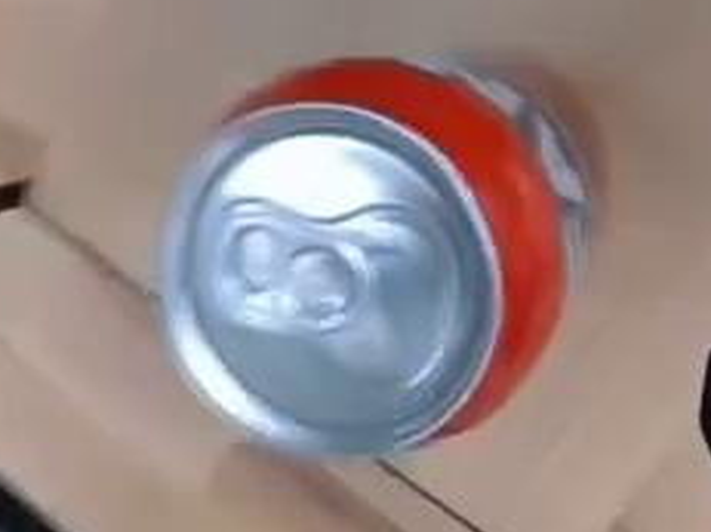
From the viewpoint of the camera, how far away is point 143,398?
367 millimetres

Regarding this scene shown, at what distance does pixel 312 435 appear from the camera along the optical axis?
0.17m

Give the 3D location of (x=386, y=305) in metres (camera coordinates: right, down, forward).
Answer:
(0.005, 0.006, 0.163)

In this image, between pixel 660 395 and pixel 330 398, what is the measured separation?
121 millimetres

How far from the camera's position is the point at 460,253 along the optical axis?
0.518ft

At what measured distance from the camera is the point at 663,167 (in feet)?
0.81

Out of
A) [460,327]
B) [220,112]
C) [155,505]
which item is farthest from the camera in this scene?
[155,505]

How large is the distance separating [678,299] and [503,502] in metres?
0.07

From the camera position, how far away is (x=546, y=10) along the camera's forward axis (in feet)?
0.82

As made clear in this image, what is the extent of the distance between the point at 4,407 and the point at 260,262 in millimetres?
261

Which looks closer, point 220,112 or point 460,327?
point 460,327

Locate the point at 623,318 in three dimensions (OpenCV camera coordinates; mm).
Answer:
(66, 13, 259)

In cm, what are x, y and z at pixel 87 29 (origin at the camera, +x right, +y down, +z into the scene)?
(-9.5, -8.4, 34.2)

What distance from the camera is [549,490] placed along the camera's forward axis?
274mm

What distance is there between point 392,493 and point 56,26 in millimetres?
201

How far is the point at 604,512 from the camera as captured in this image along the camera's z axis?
10.64 inches

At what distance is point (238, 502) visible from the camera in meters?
0.36

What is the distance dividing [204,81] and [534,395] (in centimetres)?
12.6

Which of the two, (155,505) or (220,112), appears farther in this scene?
(155,505)

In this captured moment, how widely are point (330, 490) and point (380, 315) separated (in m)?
0.20

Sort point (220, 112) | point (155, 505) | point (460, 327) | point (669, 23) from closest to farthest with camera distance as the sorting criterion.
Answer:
1. point (460, 327)
2. point (669, 23)
3. point (220, 112)
4. point (155, 505)

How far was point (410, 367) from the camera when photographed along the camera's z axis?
164 mm

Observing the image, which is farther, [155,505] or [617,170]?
[155,505]
